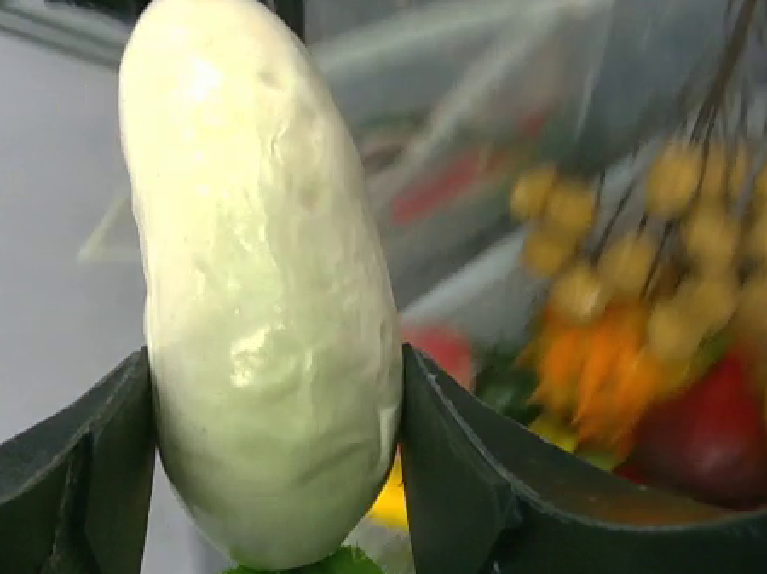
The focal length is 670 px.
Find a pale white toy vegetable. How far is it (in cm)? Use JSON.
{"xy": [261, 297], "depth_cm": 12.5}
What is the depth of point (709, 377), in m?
0.276
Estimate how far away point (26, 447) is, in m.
0.092
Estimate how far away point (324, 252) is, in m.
0.130
